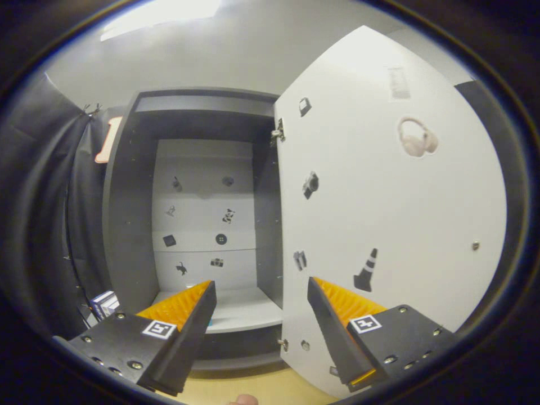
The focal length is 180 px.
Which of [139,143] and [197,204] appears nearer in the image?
[139,143]

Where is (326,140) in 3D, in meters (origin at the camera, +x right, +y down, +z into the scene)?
(0.080, -0.100, 0.237)

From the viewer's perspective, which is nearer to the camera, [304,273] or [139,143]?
[304,273]

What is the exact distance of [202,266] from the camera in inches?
21.28

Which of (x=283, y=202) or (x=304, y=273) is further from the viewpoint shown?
(x=283, y=202)

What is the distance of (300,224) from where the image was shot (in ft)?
1.000

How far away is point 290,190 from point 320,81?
233 mm

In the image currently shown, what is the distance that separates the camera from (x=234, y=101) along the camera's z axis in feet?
1.254

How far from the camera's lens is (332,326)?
0.255 feet

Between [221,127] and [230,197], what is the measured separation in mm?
268

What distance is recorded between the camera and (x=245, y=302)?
46.0cm

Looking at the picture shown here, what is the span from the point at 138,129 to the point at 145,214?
0.909 feet

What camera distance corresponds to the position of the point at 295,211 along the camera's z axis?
32.0 centimetres

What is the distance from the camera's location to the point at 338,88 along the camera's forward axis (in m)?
0.196

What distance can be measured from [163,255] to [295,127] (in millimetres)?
556

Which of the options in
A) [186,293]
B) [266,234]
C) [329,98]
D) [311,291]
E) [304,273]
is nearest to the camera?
[186,293]

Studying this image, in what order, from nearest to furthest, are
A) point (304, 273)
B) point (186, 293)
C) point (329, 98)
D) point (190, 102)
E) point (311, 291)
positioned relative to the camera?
point (186, 293), point (311, 291), point (329, 98), point (304, 273), point (190, 102)

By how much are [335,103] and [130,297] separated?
54.1 cm

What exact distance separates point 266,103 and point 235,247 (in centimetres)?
51.1

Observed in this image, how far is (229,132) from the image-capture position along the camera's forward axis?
541 millimetres

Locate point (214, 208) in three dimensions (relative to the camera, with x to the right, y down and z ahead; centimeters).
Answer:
(-18.6, 2.2, 59.5)

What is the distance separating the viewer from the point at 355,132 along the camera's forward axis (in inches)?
7.33

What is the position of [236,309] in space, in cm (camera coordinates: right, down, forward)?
(-8.7, 32.9, 41.1)
